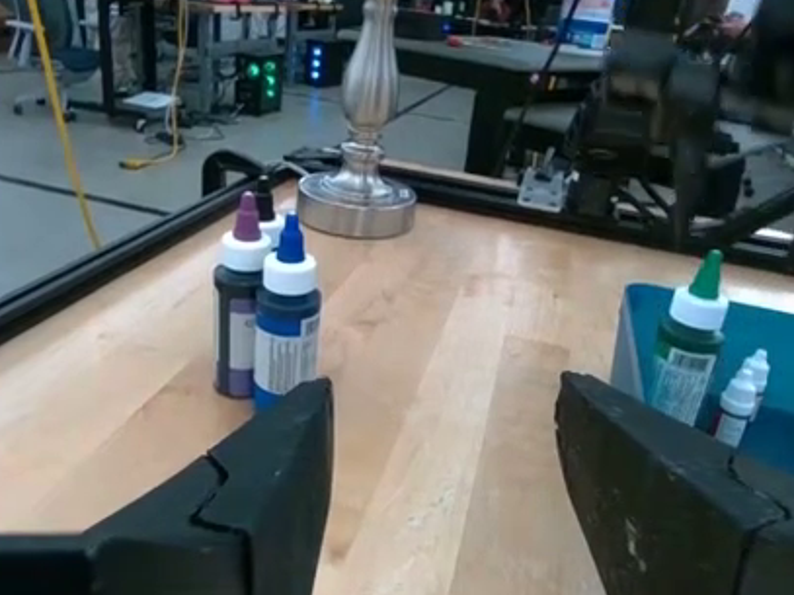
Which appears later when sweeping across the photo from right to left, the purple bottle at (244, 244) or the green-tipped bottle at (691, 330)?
the purple bottle
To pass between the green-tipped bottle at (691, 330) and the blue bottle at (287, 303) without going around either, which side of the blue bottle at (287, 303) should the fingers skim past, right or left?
right
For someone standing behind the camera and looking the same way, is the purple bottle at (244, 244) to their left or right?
left
